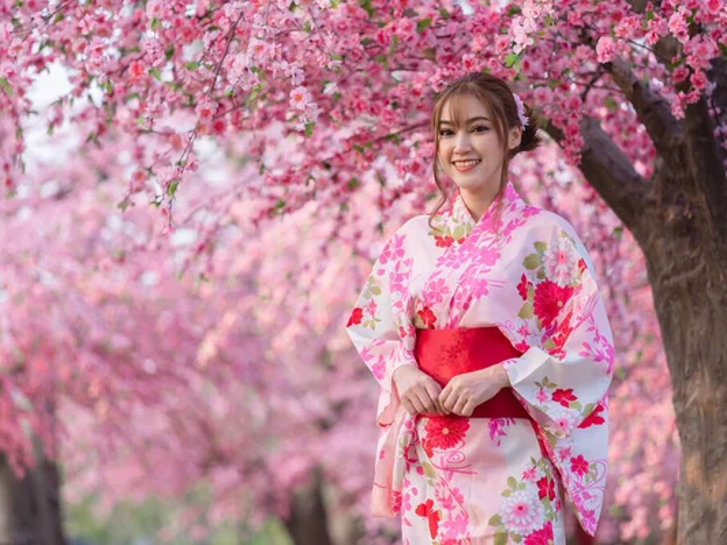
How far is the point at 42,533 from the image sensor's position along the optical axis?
18.3 m

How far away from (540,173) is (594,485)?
437cm

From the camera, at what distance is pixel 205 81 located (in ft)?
22.0

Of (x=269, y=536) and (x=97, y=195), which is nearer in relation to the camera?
(x=97, y=195)

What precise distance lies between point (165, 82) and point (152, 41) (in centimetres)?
101

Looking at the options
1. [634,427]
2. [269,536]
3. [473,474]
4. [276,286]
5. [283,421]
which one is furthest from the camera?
[269,536]

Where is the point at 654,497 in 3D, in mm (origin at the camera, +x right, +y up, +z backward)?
(2620, -2036, -18932)

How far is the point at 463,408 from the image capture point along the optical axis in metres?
4.80

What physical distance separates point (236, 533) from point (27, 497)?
27.6m

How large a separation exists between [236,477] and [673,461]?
9.24 meters

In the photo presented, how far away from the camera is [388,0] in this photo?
6781mm

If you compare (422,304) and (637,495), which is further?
(637,495)

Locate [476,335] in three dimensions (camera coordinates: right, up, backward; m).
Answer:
(0.27, -0.15, -4.95)

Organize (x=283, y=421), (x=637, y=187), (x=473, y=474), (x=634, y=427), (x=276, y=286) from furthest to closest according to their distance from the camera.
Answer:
(x=283, y=421)
(x=276, y=286)
(x=634, y=427)
(x=637, y=187)
(x=473, y=474)

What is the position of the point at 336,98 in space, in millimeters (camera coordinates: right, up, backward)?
(-93, 595, -7191)

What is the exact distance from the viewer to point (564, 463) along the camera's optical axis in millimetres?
4944

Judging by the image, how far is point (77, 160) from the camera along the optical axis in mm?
20249

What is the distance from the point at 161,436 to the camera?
23.8 metres

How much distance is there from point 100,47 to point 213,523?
2696 centimetres

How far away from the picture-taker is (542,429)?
4959mm

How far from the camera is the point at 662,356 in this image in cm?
1466

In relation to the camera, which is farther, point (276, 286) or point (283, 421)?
point (283, 421)

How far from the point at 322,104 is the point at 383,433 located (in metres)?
2.35
